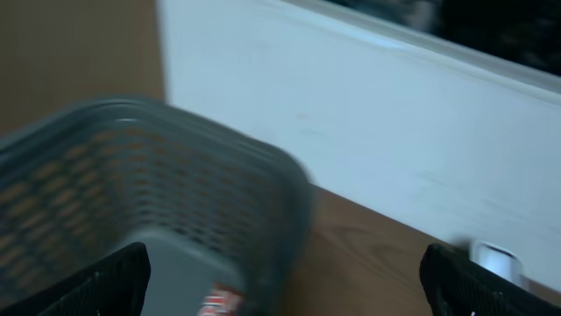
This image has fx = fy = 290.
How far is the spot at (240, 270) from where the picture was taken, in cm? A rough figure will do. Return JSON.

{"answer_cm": 47}

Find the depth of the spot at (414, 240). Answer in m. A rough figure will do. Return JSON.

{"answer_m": 0.62}

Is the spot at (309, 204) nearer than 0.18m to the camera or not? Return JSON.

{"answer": false}

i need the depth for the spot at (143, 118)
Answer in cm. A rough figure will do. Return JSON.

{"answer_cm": 35}

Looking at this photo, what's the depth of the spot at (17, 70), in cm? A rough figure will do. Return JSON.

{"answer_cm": 39}

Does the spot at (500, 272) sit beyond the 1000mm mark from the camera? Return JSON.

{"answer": false}

